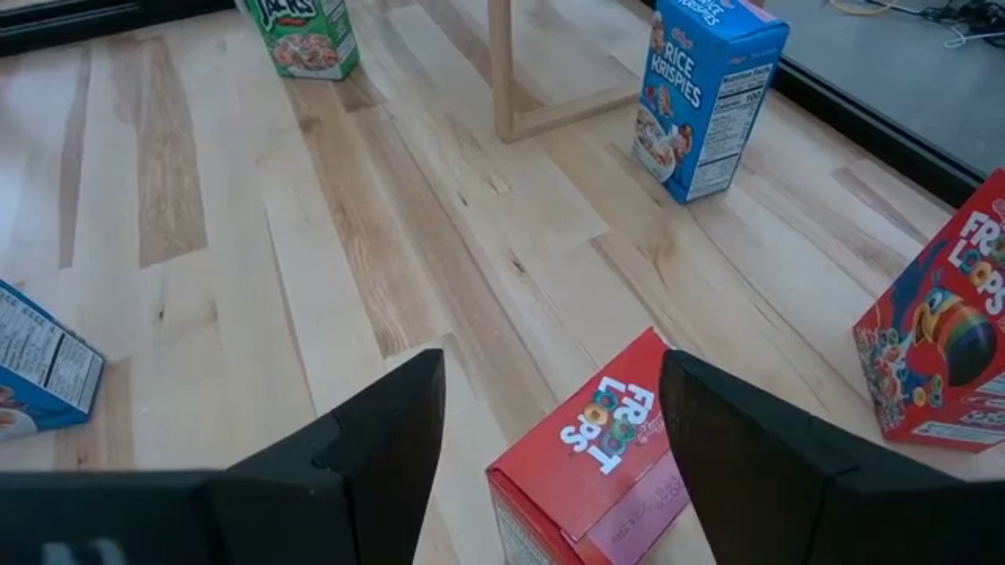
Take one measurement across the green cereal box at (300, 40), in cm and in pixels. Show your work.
Physical size ≈ 8.4 cm
Edges: (264, 40), (354, 40)
Size in the image = 354 - 264 = 90 px
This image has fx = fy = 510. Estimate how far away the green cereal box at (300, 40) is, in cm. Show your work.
Depth = focal length * physical size / size in the image = 510 * 8.4 / 90 = 47.6 cm
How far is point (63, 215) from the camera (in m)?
0.400
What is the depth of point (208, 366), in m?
0.308
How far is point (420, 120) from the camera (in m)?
0.458
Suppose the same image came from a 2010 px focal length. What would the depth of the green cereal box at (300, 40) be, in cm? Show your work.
Depth = focal length * physical size / size in the image = 2010 * 8.4 / 90 = 187.6 cm
